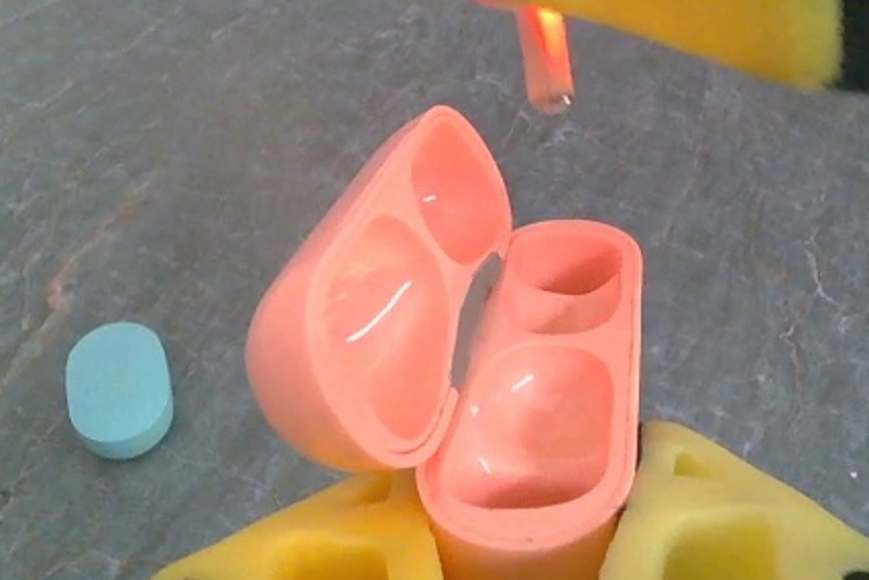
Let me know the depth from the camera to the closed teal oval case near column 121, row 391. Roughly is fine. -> 14 inches.
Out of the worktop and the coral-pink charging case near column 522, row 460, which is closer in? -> The coral-pink charging case.
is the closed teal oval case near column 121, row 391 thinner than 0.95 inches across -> No.
